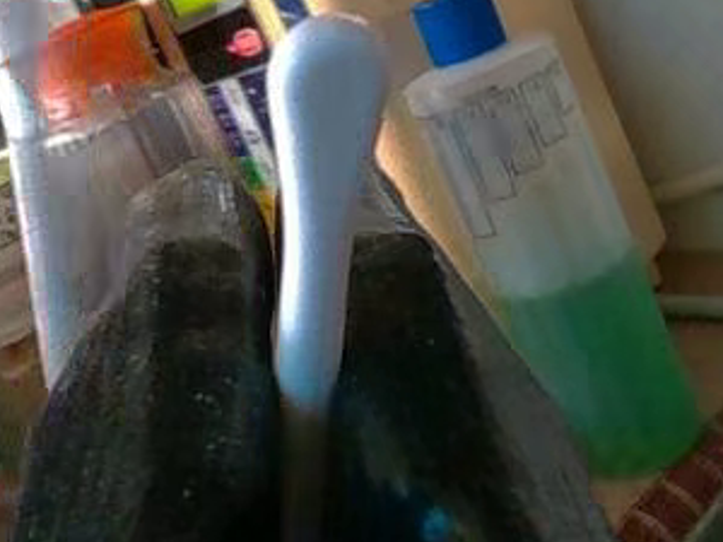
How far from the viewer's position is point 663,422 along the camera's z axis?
0.406 m

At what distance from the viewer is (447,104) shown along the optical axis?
370 millimetres

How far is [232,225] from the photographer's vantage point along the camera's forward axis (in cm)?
7.2

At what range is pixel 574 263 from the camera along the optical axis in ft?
1.252

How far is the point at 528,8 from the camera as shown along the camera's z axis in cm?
46.6

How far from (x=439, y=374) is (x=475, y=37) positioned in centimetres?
32.5

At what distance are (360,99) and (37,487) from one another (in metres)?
0.031

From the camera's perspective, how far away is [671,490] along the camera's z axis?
40.1 centimetres

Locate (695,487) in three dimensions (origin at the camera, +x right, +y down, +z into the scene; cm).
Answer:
(12.3, 8.0, 40.0)

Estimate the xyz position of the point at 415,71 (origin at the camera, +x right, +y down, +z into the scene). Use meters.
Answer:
(0.022, -0.085, 0.408)

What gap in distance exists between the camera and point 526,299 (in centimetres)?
39.0

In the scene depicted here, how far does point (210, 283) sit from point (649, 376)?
35.7 cm

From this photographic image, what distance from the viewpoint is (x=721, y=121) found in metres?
0.507

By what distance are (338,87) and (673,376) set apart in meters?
0.371

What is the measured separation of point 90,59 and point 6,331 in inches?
6.22

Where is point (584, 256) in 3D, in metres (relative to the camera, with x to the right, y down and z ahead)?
(0.082, -0.007, 0.381)

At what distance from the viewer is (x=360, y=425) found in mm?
63
